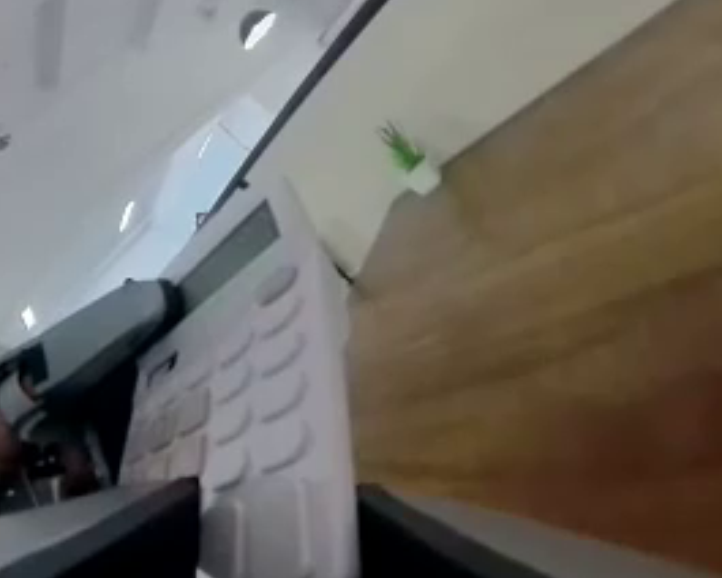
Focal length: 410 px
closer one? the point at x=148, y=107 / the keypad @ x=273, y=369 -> the keypad @ x=273, y=369
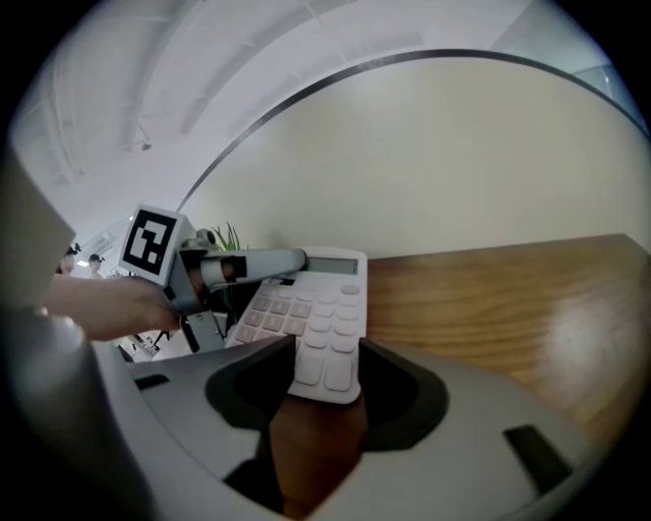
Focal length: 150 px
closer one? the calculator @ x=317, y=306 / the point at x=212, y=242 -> the calculator @ x=317, y=306
